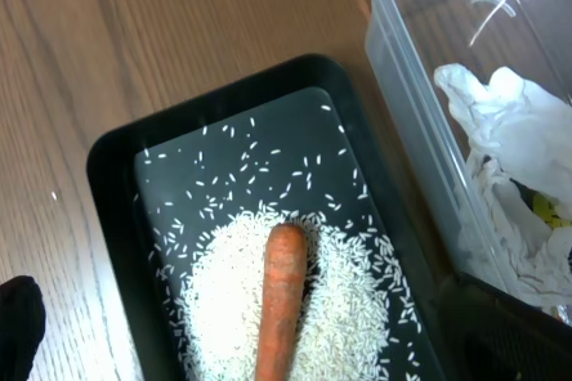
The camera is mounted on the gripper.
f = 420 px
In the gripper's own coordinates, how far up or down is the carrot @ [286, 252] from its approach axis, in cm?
Down: 10.4 centimeters.
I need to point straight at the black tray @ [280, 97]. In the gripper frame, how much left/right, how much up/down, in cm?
Right: 3.3 centimeters / down: 2.9 centimeters.
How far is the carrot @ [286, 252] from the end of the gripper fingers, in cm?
Approx. 17.7 centimeters.
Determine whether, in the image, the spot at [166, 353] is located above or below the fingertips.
Below.
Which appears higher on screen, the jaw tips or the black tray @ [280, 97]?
The black tray @ [280, 97].
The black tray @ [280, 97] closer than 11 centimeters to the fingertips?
No.
